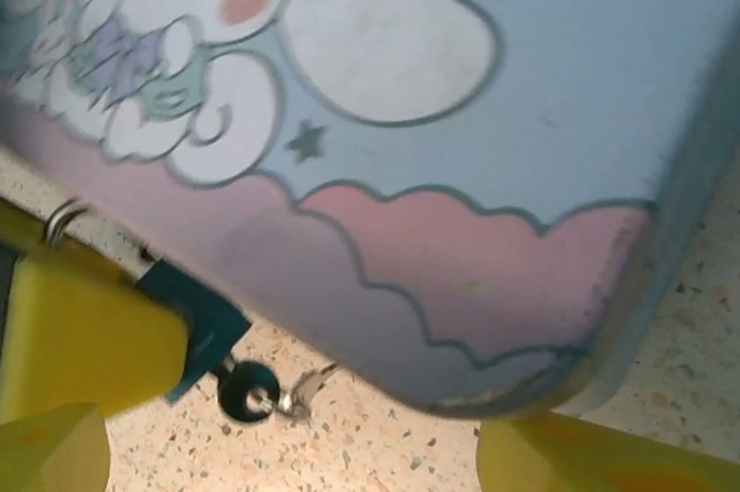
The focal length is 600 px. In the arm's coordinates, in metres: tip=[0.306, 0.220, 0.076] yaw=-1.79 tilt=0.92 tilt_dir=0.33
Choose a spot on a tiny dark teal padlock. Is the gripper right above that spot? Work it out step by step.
Tiny dark teal padlock: pixel (192, 321)
Spot straight below the gripper: (444, 415)
Offset right in the picture ~ -0.033 m
Offset up in the picture ~ 0.021 m
Picture right, in the arm's axes = (cos(yaw), sin(yaw)) = (cos(-1.79), sin(-1.79)) = (-0.217, -0.976)
Picture up, in the arm's axes = (-sin(yaw), cos(yaw)) = (0.976, -0.217)
Move = offset right * picture right + offset up * picture up = -0.033 * (-0.217, -0.976) + 0.021 * (0.976, -0.217) = (0.028, 0.028) m
Goal = tip + move = (0.306, 0.220) + (0.028, 0.028) = (0.334, 0.248) m
Distance to move = sqrt(0.028**2 + 0.028**2) = 0.040 m
Lined up (within 0.02 m)? 0.040 >= 0.02, so no
